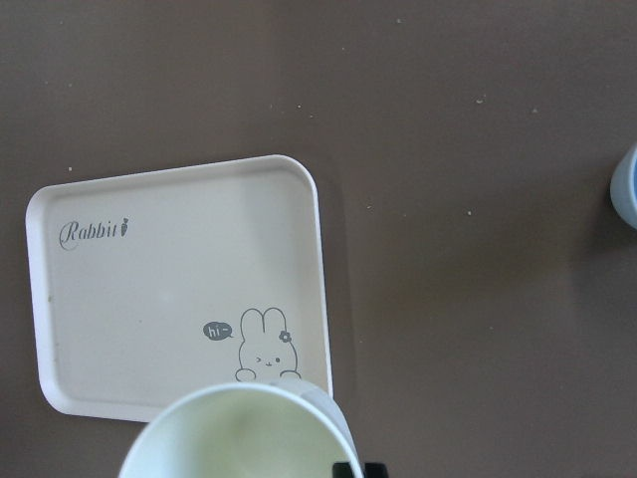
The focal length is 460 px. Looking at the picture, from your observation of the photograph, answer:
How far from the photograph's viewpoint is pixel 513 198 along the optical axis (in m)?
0.313

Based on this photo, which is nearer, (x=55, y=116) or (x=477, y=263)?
(x=477, y=263)

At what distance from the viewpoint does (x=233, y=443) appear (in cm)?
21.6

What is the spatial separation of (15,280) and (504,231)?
1.565ft

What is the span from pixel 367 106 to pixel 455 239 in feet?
0.388

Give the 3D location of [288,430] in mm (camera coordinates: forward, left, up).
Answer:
(220, 15, -92)

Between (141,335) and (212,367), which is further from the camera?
(141,335)

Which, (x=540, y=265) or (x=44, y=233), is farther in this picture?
(x=44, y=233)

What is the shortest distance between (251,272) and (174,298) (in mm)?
81

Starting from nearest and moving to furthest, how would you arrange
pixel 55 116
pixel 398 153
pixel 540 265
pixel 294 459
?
pixel 294 459, pixel 540 265, pixel 398 153, pixel 55 116

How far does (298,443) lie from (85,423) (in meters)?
0.332

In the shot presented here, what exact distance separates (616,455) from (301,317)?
0.233 m

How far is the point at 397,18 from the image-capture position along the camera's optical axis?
0.336 meters

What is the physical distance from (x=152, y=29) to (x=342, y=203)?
238 mm

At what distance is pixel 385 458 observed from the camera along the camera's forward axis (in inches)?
13.74

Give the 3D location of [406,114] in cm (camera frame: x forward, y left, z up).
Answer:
(33.6, -6.3, 9.0)

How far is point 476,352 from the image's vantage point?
1.064 ft

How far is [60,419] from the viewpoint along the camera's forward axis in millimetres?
464

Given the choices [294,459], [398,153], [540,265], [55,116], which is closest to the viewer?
[294,459]

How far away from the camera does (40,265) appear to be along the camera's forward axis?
18.14 inches

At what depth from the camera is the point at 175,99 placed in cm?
40.4

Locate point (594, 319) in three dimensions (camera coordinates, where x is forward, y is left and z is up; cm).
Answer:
(29.8, -17.8, -5.3)

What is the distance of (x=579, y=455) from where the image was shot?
0.996ft
